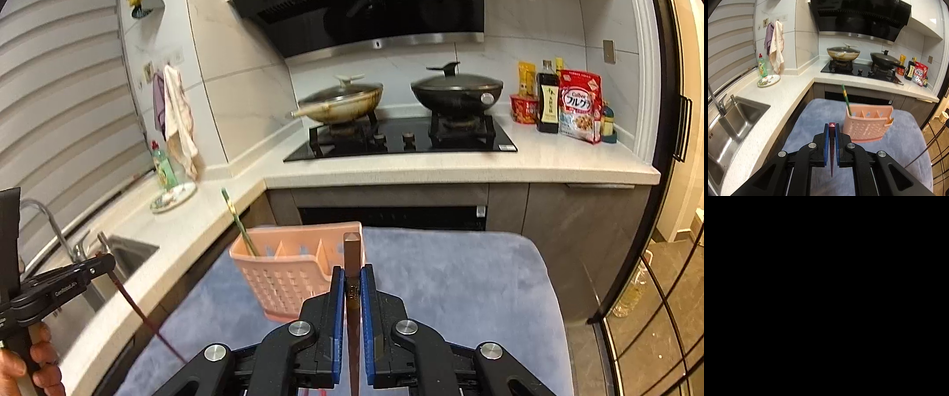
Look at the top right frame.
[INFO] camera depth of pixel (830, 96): 83.0 cm.
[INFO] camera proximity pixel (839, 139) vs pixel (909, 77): Pixel (839, 139).
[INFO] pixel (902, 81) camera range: 78.9 cm.
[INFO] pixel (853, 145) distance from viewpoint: 7.7 cm.
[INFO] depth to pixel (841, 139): 9.0 cm.
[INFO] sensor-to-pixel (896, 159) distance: 27.8 cm.
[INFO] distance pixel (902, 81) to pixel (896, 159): 81.2 cm.
